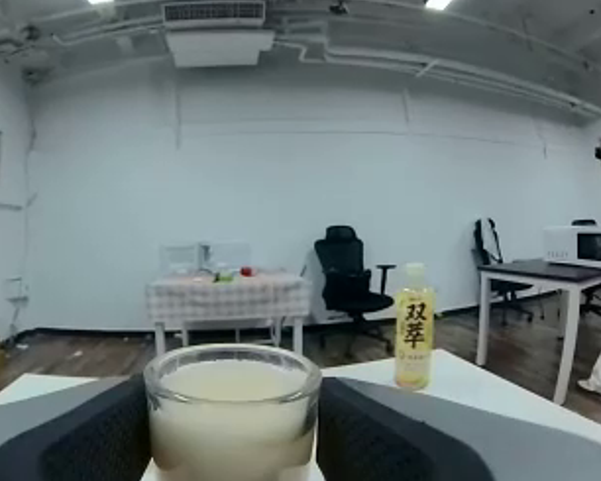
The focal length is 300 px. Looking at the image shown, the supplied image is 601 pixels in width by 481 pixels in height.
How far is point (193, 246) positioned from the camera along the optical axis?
91.02 inches

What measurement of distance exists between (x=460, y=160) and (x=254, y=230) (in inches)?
101.83

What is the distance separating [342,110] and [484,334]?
2.43m

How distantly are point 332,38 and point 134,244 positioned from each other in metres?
2.84

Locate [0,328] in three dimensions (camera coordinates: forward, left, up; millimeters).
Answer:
(1794, 2656, -867)

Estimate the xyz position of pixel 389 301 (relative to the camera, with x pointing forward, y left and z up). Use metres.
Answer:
(2.502, -0.754, -0.506)

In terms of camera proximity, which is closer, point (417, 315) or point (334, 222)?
point (417, 315)

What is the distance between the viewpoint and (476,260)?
345.6 centimetres

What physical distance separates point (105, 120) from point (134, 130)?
351 millimetres

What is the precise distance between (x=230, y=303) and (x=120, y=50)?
2777mm

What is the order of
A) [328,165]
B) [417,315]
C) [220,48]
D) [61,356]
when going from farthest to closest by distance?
1. [328,165]
2. [220,48]
3. [61,356]
4. [417,315]

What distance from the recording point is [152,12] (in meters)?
2.01

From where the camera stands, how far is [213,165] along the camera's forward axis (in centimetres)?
270.8

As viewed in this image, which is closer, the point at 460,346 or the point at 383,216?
the point at 460,346

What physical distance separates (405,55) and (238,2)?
1661 mm

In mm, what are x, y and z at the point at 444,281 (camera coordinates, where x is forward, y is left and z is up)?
(3358, -1655, -469)

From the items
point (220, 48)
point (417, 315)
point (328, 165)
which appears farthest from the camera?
point (328, 165)

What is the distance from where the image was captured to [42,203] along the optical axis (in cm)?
226.9

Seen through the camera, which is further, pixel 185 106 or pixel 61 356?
pixel 185 106

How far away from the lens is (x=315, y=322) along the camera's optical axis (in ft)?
9.76

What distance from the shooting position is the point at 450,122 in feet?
11.15

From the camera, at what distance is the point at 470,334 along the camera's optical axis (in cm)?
274.5

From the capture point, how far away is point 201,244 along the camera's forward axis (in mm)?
2323
